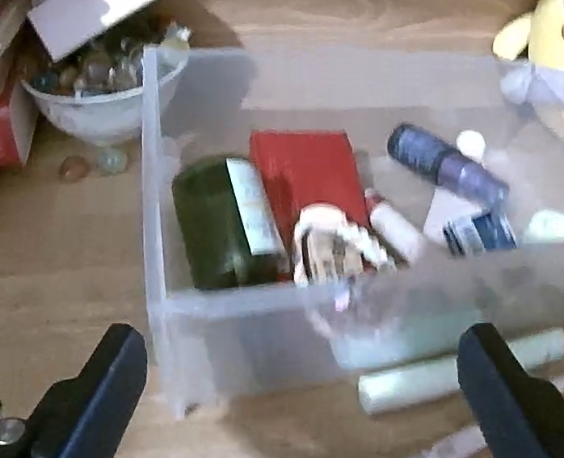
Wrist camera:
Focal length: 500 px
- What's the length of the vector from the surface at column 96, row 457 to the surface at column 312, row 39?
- Approx. 351 mm.
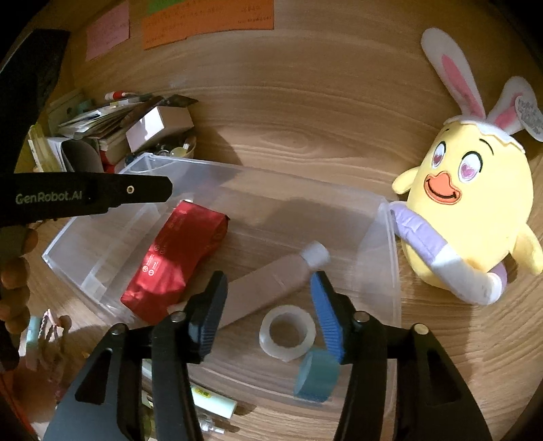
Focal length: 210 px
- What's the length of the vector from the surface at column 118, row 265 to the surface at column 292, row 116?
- Approx. 270 mm.
